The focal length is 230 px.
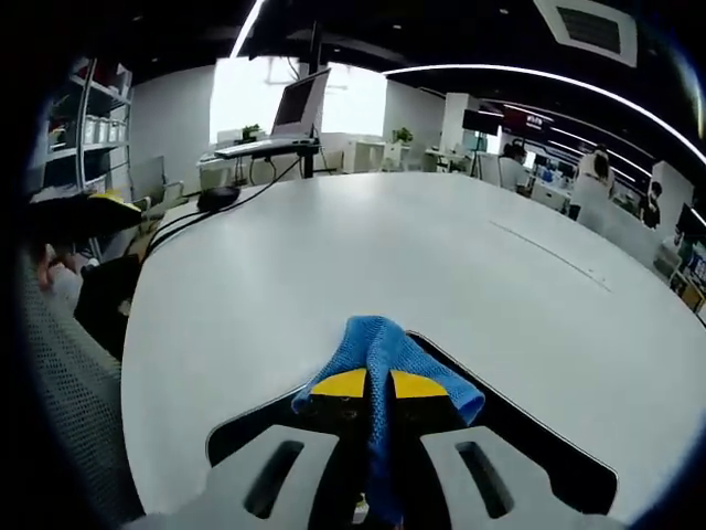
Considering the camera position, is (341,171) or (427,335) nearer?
(427,335)

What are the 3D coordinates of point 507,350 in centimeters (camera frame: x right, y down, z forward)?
(11.2, 6.6, 15.1)

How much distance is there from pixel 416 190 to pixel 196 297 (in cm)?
54.5

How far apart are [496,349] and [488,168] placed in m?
2.230

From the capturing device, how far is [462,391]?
10.4 centimetres

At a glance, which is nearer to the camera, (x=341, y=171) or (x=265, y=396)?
(x=265, y=396)

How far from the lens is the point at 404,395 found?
0.078 metres

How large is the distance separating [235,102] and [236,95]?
0.140 meters

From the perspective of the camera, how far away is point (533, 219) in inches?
20.06

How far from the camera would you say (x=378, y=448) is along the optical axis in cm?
7.0

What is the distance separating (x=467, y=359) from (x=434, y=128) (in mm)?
6893

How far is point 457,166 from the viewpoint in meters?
3.809

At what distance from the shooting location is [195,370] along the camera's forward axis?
0.115m

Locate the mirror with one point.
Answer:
(530, 441)

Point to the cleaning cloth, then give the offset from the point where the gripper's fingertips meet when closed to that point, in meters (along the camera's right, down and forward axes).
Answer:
(382,348), offset (-0.003, -0.010, -0.004)

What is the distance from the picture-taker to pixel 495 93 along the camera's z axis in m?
3.991

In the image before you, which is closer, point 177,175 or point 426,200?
point 426,200

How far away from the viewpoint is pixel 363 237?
0.987 ft

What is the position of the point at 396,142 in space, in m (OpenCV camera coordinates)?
(0.539, -2.257, 3.775)
